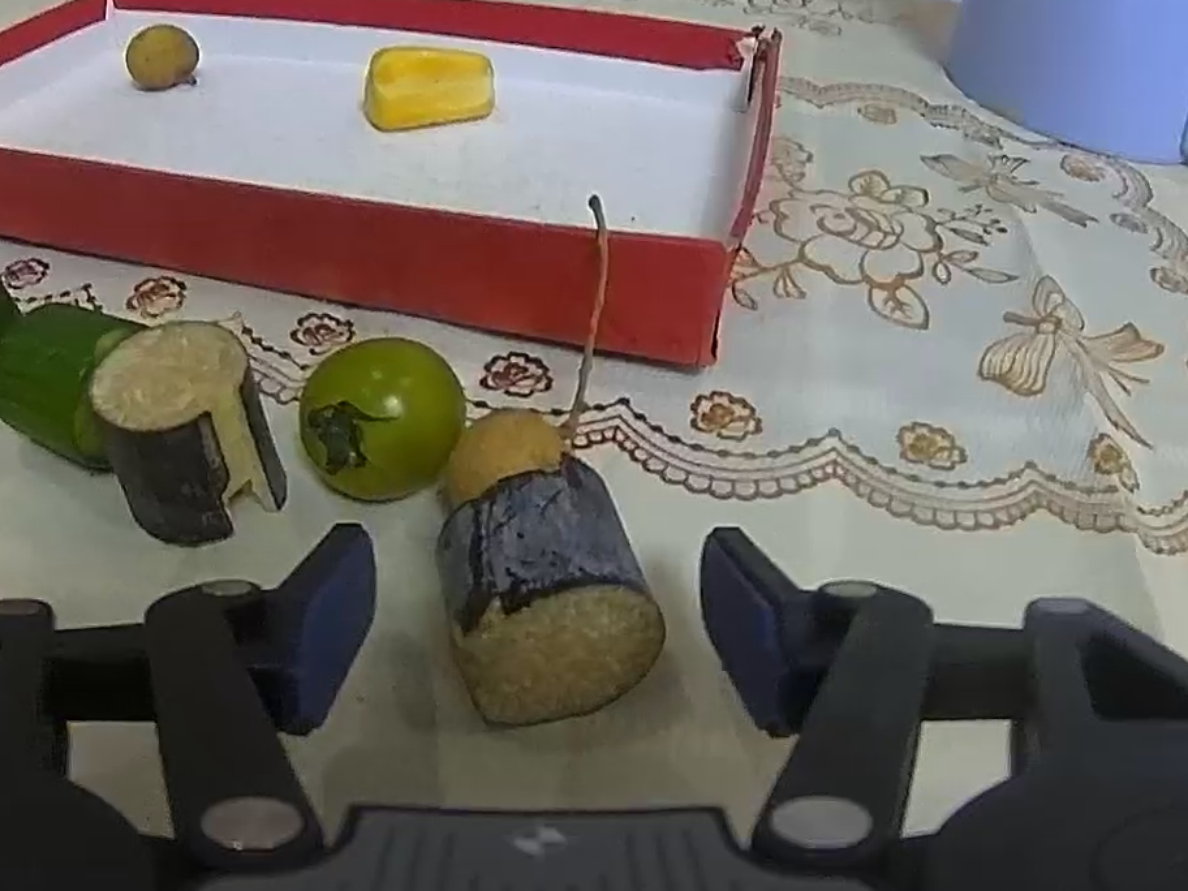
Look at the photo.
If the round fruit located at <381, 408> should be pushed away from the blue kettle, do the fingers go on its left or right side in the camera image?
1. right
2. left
1
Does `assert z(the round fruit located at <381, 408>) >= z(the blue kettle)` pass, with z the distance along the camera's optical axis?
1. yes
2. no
2
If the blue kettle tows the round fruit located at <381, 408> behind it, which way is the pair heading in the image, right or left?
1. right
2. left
1
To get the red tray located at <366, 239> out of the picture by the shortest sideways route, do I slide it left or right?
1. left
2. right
1
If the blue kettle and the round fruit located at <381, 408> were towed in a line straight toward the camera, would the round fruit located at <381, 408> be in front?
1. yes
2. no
1
